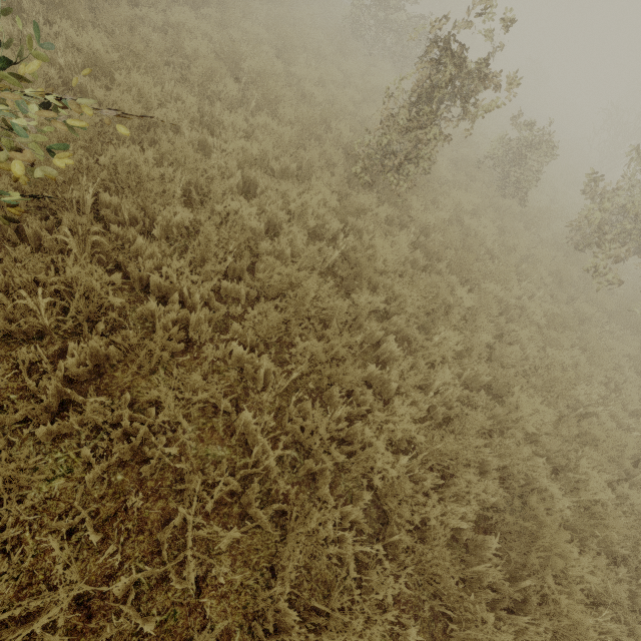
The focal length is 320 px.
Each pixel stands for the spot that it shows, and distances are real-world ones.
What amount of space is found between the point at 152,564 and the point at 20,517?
970 millimetres

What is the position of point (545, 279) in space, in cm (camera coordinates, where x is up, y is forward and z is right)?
(95, 754, 529)

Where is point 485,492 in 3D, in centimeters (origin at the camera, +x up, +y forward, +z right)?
(-202, 377, 194)

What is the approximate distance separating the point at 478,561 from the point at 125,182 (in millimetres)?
5739

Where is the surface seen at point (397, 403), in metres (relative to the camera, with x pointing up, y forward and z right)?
(-0.93, 3.61, 0.86)

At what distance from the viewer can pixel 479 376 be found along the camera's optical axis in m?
4.80

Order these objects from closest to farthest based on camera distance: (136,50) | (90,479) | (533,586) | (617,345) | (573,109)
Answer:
(90,479)
(533,586)
(136,50)
(617,345)
(573,109)

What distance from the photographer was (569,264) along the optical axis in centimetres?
862

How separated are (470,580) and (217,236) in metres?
4.59

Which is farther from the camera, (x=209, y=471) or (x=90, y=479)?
(x=209, y=471)

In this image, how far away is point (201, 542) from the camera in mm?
2586

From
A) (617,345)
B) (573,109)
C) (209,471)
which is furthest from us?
(573,109)

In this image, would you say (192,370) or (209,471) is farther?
(192,370)

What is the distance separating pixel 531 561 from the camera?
3.16 m

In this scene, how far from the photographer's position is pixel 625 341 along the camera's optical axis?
7.62m

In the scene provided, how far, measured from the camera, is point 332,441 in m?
3.54

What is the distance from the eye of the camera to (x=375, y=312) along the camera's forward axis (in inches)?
198

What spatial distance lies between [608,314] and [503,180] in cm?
506

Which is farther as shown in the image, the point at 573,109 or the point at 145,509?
the point at 573,109

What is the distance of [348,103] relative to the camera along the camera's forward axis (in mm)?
8203

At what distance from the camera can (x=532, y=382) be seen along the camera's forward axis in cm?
530

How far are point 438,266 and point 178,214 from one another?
4.47 meters
